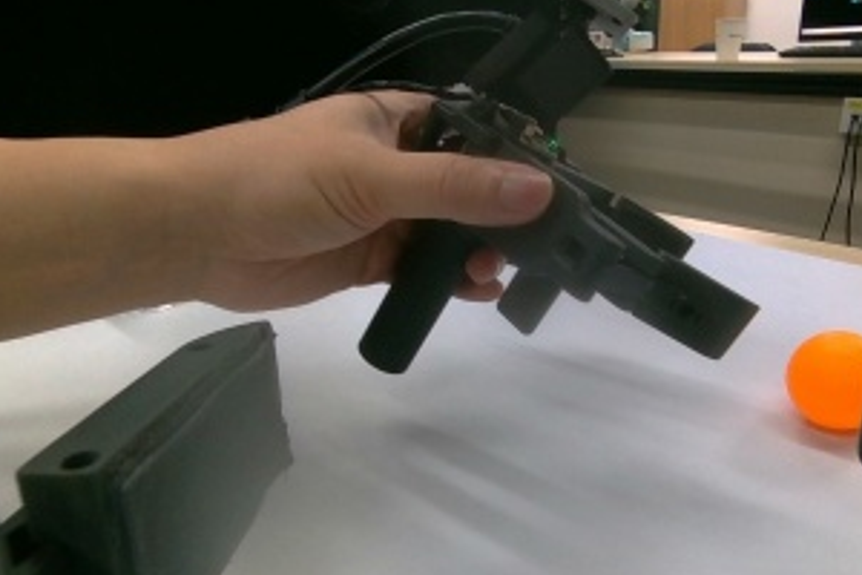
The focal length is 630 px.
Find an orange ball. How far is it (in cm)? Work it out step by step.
Location: (828, 369)
Edge pixels: (830, 332), (830, 429)
Size in pixels = 429 − 332 = 97 px
Actual size ≈ 3.9 cm
Depth = focal length × actual size / size in pixels = 630 × 3.9 / 97 = 25.3 cm
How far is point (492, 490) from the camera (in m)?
0.233
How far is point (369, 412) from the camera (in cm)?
28.4
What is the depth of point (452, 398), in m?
0.292
